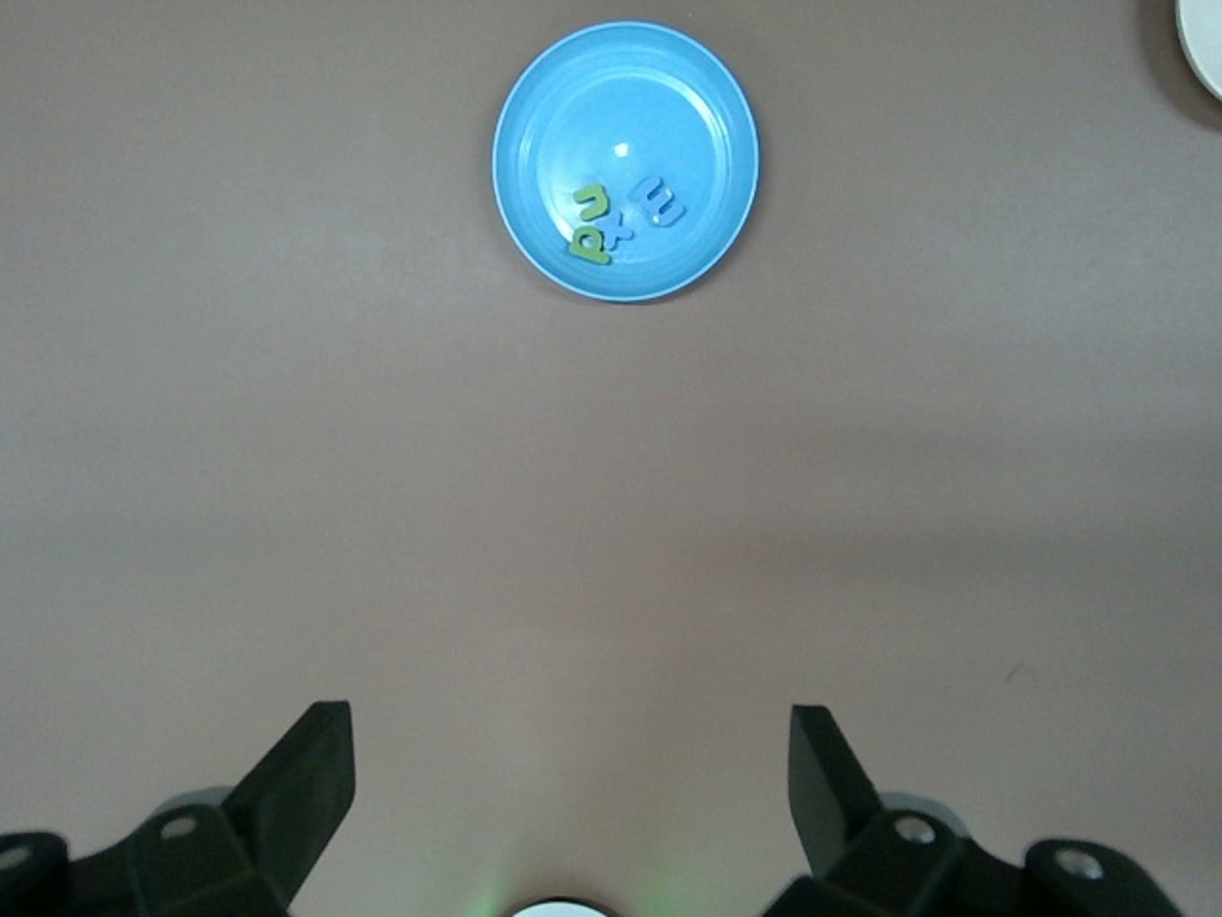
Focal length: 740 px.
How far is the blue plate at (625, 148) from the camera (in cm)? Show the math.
Physical size ≈ 19.8 cm
Edges: (529, 258), (722, 65)
Apparent size = √((722 − 529)² + (258 − 65)²) = 273 px
Distance from the camera = focal length × physical size ÷ apparent size = 740 × 19.8 ÷ 273 = 53.7 cm
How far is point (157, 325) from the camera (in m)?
0.61
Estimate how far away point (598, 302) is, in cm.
59.1
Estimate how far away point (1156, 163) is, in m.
0.55
